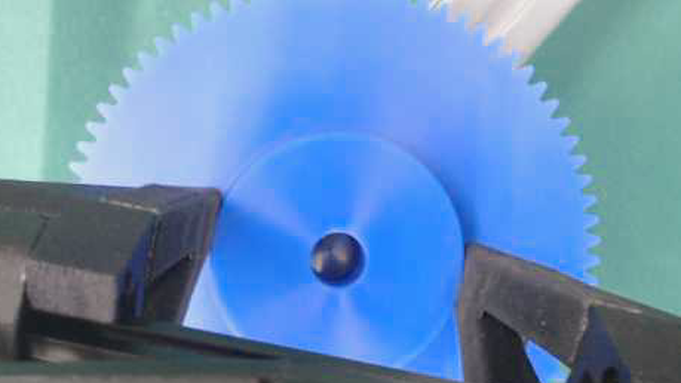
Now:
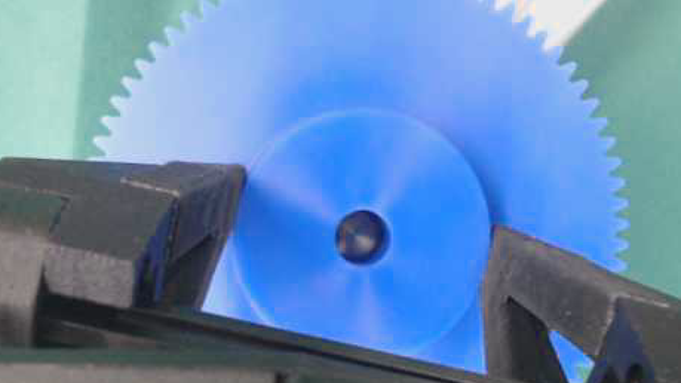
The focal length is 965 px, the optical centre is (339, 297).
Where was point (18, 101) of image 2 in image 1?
out of view
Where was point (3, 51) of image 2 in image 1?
out of view
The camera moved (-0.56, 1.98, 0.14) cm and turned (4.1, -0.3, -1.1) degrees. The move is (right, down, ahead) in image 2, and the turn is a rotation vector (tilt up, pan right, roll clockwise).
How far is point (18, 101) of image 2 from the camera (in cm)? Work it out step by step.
Match in image 1: out of view, so can't triangulate
Depth by eye ~ 26.9 cm
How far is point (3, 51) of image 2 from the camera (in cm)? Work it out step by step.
Match in image 1: out of view, so can't triangulate
Depth by eye ~ 26.8 cm
